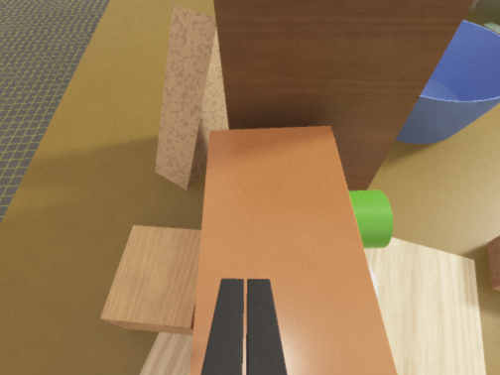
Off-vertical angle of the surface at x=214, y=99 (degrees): 0
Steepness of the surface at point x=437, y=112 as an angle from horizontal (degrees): 77
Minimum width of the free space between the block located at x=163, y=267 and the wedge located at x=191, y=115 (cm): 6.2
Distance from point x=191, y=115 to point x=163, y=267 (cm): 13.3
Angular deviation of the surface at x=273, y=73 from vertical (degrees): 0
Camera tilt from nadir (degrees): 35
